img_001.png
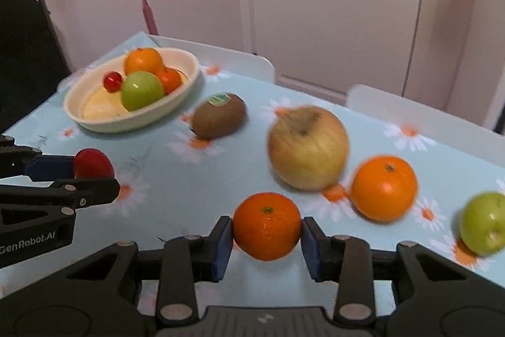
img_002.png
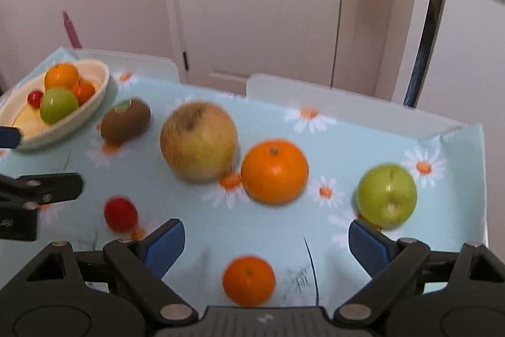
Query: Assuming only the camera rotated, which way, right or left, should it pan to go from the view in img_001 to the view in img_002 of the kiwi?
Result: right
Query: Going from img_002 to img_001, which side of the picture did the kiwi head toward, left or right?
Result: right
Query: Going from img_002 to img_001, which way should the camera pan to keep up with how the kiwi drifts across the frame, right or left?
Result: right
